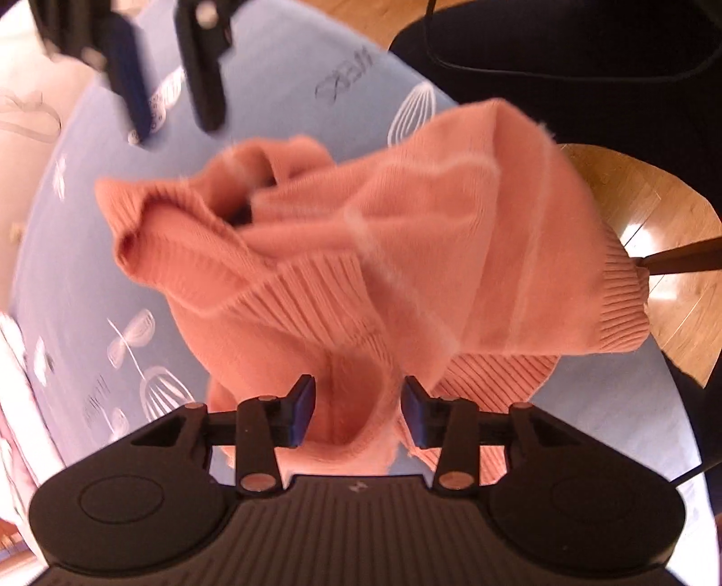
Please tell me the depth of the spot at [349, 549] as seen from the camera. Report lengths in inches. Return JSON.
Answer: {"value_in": 1.8}
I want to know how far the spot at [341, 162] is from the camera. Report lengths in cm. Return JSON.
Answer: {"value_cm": 26.1}
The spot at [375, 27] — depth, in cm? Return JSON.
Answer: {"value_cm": 76.1}
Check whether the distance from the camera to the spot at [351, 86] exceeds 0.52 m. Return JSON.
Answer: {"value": false}
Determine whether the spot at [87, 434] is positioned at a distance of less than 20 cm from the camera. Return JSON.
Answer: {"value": false}
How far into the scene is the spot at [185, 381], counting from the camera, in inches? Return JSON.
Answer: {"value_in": 12.9}
